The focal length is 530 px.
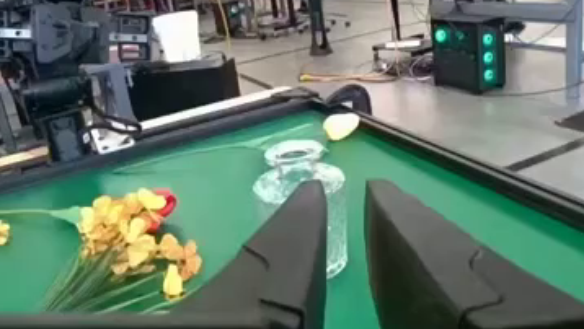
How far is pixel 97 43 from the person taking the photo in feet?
1.814

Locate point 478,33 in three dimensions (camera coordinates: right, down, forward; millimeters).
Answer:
(1218, -858, 3411)

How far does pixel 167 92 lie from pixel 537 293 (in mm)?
2893

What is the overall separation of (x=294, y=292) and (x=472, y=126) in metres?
3.146

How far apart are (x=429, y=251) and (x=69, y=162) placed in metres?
0.728

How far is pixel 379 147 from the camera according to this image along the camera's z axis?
672mm

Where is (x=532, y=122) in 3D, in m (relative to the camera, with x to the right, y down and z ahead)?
(1.329, -0.232, 2.929)

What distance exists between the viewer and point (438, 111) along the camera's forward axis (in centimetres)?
334.2

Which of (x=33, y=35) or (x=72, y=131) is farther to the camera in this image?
(x=72, y=131)

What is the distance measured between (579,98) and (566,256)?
3215 mm

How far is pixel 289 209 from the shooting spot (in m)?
0.092

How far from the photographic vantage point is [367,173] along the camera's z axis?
604mm

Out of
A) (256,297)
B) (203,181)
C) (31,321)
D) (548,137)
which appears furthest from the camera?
(548,137)

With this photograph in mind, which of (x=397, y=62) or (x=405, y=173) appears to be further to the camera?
(x=397, y=62)

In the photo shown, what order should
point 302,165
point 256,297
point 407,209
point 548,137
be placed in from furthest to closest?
point 548,137, point 302,165, point 407,209, point 256,297

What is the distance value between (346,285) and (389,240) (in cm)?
34.3

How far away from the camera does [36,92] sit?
0.657 metres

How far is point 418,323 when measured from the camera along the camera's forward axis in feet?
0.254

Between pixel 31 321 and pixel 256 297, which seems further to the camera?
pixel 256 297

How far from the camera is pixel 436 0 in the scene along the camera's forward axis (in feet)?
12.749

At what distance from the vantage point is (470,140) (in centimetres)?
283.5

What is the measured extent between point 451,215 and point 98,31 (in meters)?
0.402

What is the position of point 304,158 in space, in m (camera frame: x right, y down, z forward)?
(0.009, -0.005, 0.404)
